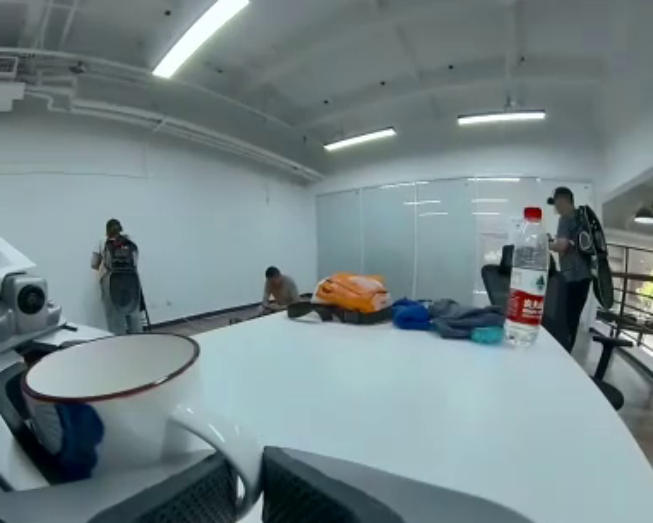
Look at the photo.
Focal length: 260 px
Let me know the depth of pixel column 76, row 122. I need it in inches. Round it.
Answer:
87 inches
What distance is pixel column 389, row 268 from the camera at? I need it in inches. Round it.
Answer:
209 inches
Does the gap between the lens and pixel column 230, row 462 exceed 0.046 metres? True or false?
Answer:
true
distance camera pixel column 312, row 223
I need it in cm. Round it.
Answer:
621 centimetres
